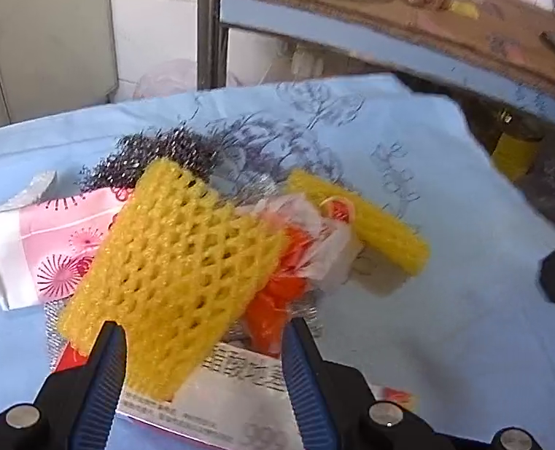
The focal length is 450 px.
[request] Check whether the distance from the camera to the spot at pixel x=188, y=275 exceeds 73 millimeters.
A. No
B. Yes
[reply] B.
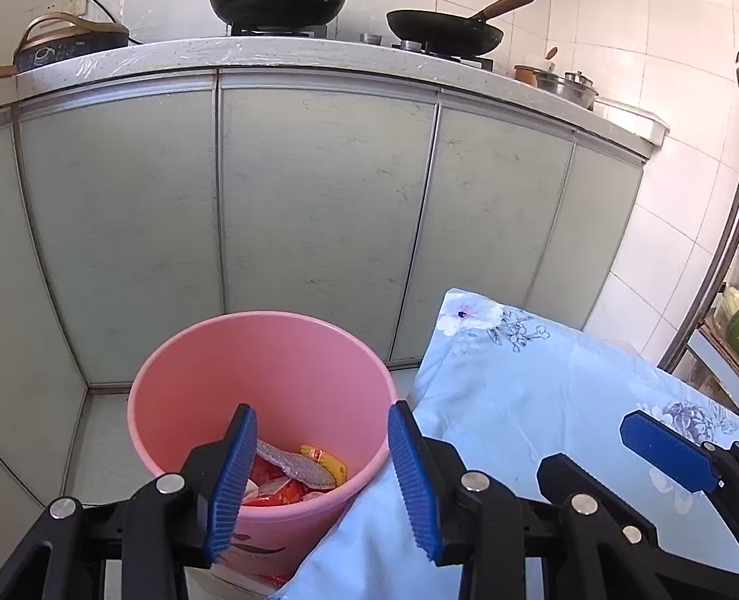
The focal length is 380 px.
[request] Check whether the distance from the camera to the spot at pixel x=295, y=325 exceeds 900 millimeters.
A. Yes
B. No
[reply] B.
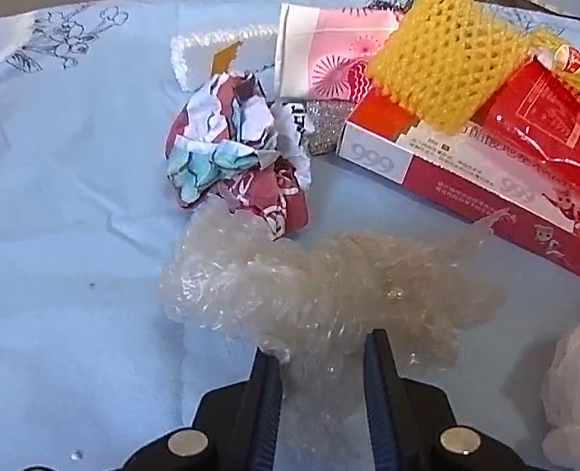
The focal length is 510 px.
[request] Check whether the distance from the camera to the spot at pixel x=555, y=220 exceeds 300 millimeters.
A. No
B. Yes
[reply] A.
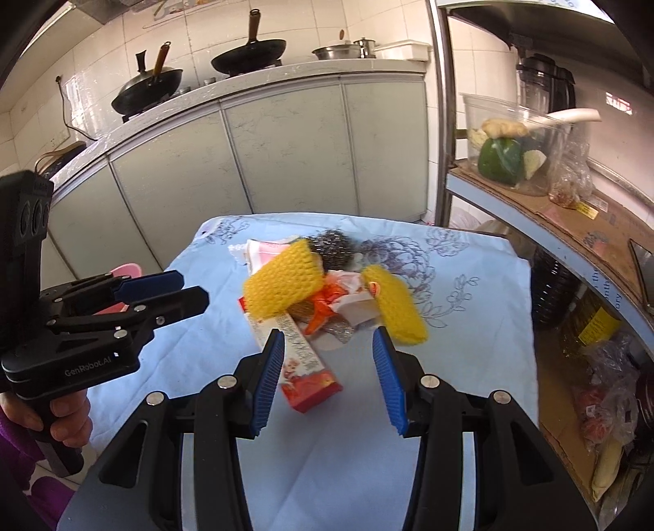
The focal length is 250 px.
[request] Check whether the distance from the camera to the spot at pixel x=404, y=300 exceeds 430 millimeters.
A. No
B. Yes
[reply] A.
